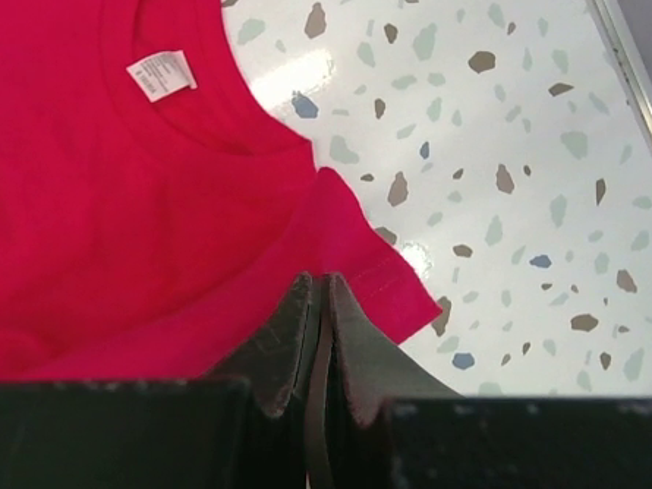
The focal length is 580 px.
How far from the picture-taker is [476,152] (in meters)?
0.384

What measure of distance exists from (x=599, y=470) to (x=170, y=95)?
34.9 cm

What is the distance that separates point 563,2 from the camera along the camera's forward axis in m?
0.383

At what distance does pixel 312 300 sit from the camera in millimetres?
121

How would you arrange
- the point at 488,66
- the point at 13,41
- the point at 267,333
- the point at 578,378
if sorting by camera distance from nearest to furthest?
the point at 267,333
the point at 13,41
the point at 488,66
the point at 578,378

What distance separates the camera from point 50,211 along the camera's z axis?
341 mm

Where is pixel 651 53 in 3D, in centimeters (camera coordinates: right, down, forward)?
(24.0, -14.1, 41.4)

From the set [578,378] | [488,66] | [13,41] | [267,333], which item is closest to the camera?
[267,333]

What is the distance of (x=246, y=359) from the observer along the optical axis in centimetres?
9.0

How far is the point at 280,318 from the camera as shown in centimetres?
11.0

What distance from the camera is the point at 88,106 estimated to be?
33.9 centimetres

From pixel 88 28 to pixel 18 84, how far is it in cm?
5.3

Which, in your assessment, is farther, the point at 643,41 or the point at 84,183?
the point at 643,41

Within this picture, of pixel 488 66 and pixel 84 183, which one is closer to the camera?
pixel 84 183

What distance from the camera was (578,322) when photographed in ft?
1.342

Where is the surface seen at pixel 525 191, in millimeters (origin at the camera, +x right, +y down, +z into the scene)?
(136, -37, 393)

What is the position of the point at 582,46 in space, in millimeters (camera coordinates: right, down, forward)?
(176, -136, 388)

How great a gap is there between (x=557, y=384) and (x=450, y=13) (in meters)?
0.267

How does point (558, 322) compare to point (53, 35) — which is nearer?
point (53, 35)

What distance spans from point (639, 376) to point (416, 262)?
0.192m

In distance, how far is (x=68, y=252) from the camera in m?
0.346

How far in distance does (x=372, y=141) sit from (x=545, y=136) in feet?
0.400

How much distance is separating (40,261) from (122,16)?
0.155 meters
